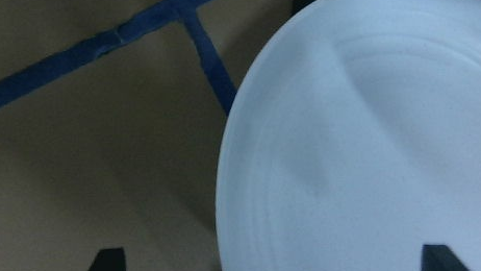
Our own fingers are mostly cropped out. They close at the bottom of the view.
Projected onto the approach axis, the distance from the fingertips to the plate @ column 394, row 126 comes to 0.068 m.
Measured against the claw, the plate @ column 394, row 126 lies right.
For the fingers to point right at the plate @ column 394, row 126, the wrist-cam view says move up.
